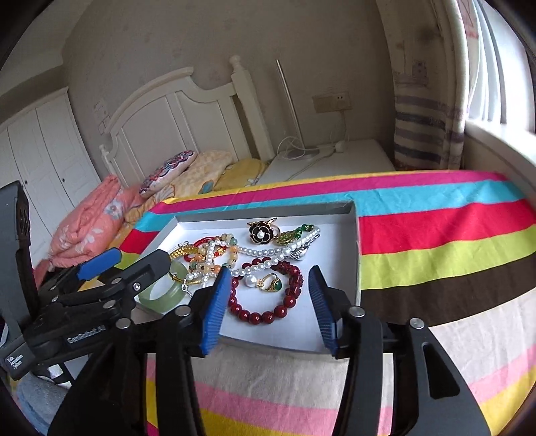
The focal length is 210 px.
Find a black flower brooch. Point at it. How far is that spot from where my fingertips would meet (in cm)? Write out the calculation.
Where the fingertips would meet: at (271, 279), depth ≈ 12.9 cm
Black flower brooch: at (260, 233), depth ≈ 24.4 cm
Forward = object depth − fingertip depth = 24.4 − 12.9 = 11.5 cm
Right of the fingertips ≈ -1.2 cm
Down from the fingertips ≈ -2.2 cm
Straight-line distance = √(forward² + right² + down²) = √(11.5² + (-1.2)² + (-2.2)²) = 11.8 cm
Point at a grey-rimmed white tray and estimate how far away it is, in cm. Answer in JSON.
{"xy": [355, 254], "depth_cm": 16.7}
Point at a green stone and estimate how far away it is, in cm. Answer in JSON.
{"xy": [272, 284], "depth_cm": 19.4}
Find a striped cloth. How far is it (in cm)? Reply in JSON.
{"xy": [435, 241], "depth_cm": 17.2}
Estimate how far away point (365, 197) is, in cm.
27.4
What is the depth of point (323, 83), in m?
0.770
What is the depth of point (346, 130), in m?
0.880
